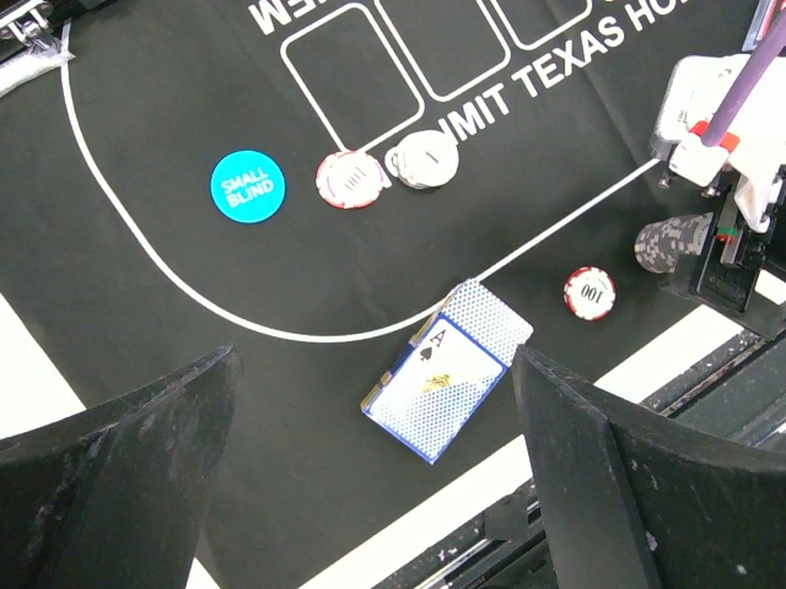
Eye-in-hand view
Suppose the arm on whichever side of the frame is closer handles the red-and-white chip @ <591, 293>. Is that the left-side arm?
no
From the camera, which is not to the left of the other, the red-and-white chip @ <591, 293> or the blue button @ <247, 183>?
the red-and-white chip
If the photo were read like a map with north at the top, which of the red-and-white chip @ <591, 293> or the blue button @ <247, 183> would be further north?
the blue button
